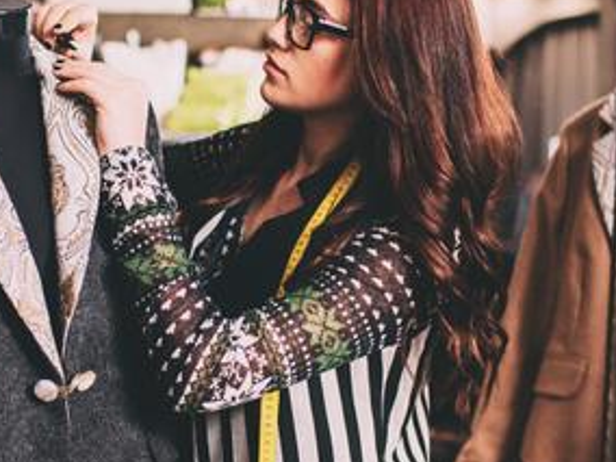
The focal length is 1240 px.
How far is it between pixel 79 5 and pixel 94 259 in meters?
0.33

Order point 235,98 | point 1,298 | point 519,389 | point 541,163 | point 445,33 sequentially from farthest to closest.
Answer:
point 541,163 > point 235,98 > point 519,389 > point 445,33 > point 1,298

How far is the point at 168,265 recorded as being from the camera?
4.34 feet

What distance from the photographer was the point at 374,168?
1.53 metres

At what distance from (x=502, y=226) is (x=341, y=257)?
10.3 ft

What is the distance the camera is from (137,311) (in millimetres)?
1322

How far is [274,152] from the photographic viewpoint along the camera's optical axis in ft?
5.57

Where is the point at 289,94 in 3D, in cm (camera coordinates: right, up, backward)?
(-2, 16, -151)

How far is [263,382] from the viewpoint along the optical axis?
54.0 inches

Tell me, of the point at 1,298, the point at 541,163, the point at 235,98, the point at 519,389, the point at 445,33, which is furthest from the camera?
the point at 541,163

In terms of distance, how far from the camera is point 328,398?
4.86 ft

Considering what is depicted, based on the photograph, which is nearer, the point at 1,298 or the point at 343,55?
the point at 1,298

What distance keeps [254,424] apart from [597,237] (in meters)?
0.92

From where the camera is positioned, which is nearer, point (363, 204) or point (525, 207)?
point (363, 204)

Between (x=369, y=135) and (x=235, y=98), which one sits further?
(x=235, y=98)

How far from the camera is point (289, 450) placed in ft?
4.78

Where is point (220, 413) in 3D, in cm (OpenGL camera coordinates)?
(-10, -22, -145)

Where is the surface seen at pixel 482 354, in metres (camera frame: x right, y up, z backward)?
(0.22, -0.16, -1.56)

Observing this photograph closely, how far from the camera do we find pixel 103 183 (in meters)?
1.34

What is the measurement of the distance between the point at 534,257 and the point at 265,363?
42.4 inches

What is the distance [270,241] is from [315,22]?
0.27 metres

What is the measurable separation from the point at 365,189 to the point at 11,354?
0.50 meters

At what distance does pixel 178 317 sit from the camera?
51.4 inches
